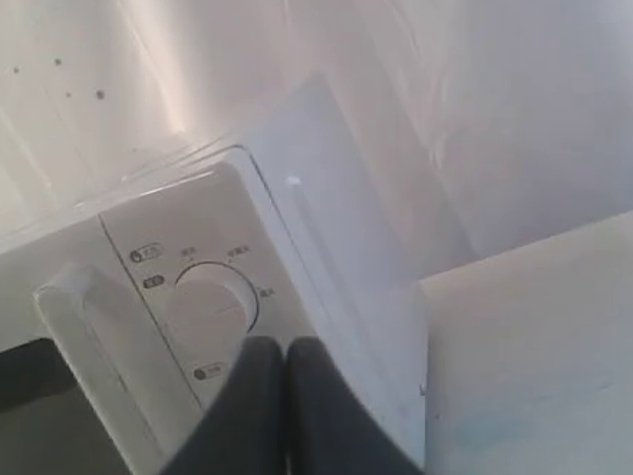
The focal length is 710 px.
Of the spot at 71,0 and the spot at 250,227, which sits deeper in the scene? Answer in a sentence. The spot at 71,0 is more distant.
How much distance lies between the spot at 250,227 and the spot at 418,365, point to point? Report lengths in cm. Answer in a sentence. My estimate is 25.6 cm.
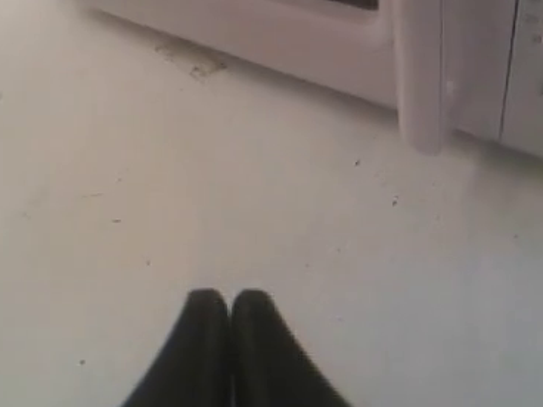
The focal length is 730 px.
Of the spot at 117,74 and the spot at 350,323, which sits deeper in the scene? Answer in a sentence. The spot at 117,74 is more distant.
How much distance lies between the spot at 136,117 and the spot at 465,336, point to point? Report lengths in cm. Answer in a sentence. My estimate is 22.9 cm.
